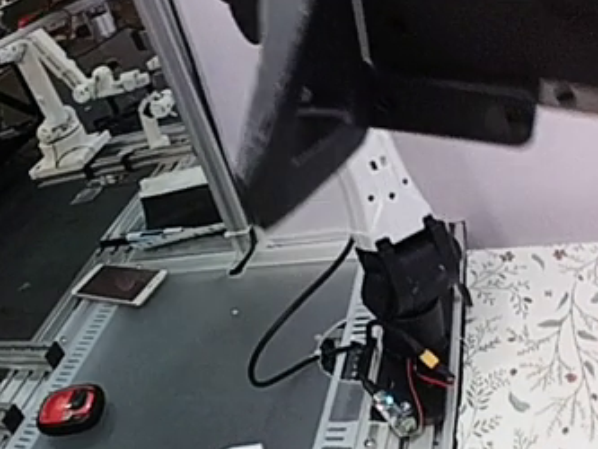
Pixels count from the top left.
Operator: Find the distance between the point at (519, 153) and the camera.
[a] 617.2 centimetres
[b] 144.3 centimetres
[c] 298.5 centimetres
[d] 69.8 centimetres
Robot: [d] 69.8 centimetres
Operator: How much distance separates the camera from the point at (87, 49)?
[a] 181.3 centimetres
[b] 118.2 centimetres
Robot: [b] 118.2 centimetres
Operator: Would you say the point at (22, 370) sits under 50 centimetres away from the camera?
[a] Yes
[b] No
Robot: [b] No
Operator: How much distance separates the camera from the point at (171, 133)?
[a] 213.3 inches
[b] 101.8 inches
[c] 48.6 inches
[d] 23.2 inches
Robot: [c] 48.6 inches
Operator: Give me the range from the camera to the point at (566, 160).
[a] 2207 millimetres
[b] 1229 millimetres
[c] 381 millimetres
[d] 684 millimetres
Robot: [d] 684 millimetres
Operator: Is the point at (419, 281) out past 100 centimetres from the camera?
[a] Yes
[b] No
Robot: [b] No
